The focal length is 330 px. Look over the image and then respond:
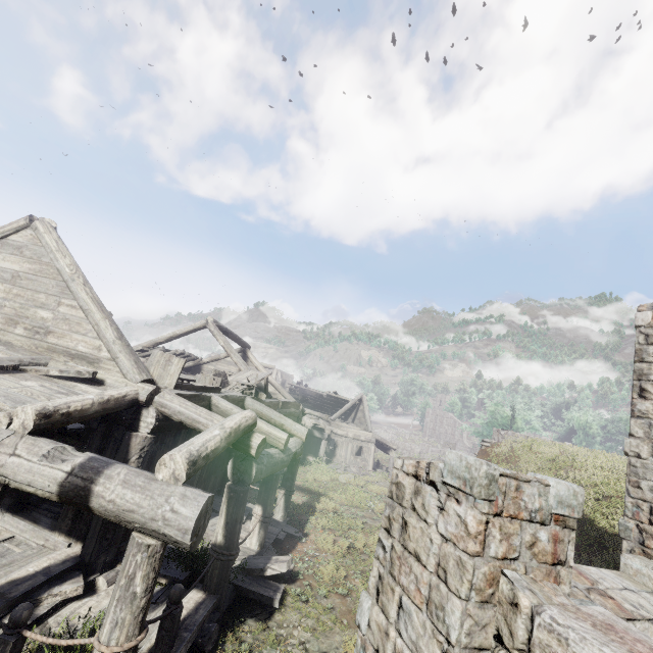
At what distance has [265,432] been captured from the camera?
835cm

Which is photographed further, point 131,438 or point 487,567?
point 131,438

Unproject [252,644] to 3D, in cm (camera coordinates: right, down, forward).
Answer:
(-116, 500, 514)

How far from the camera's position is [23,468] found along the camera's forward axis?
4051 mm

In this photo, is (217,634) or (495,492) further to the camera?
(217,634)

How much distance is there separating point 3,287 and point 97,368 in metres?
3.46

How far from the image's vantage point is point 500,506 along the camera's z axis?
112 inches

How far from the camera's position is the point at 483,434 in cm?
4372

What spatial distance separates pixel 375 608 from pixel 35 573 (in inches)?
209

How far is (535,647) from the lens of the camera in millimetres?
2354

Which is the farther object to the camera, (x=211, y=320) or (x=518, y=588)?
(x=211, y=320)

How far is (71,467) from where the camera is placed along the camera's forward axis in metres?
4.05

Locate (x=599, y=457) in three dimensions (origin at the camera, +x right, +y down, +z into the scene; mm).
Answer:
(9692, 4656, 11594)

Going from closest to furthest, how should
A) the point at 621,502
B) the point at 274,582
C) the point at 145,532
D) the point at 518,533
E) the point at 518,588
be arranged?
the point at 518,588, the point at 518,533, the point at 145,532, the point at 274,582, the point at 621,502

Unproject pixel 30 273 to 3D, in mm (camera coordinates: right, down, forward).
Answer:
(-7014, -1243, 7727)

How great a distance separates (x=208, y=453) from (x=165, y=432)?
302 centimetres

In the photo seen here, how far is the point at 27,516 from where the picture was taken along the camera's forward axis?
620 cm

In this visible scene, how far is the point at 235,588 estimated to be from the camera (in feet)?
20.0

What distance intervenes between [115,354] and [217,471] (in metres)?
4.95

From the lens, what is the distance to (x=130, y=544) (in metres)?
3.78

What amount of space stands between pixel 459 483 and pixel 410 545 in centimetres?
92

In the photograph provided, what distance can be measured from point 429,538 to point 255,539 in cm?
603

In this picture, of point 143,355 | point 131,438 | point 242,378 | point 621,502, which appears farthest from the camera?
point 143,355
